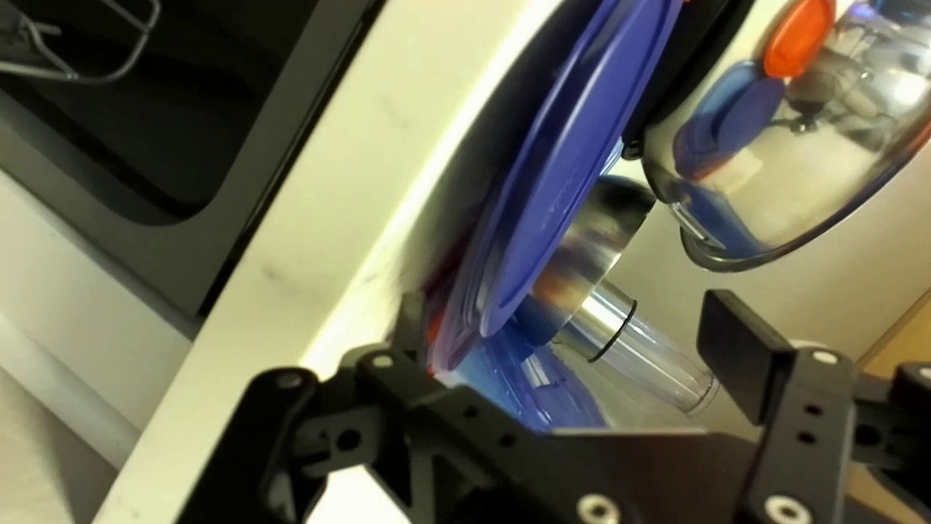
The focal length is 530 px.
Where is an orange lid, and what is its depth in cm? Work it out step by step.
Pixel: (803, 31)
Opposite edges: (779, 26), (820, 48)
Size in the image = √((820 - 779)² + (48 - 26)²) = 47 px
Actual size ≈ 2.7 cm
Distance = focal length · actual size / size in the image = 530 · 2.7 / 47 = 30.4 cm
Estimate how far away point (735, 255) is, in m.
0.387
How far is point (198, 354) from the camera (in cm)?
19.0
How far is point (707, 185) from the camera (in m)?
0.392
